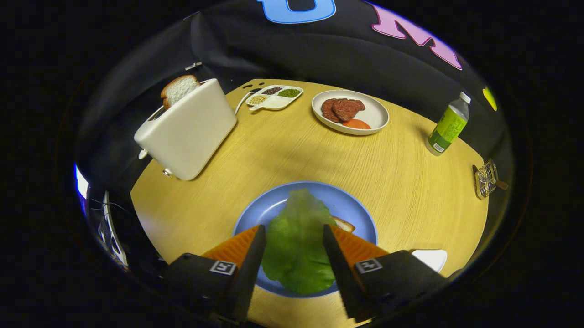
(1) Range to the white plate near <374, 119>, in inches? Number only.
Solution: 12.8
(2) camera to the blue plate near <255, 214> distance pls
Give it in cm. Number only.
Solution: 21.1
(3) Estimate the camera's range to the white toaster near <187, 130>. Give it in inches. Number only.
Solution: 8.2
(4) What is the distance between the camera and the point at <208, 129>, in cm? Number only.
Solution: 25.9
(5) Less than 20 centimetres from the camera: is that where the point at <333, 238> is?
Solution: yep
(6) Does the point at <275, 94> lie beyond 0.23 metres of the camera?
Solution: yep
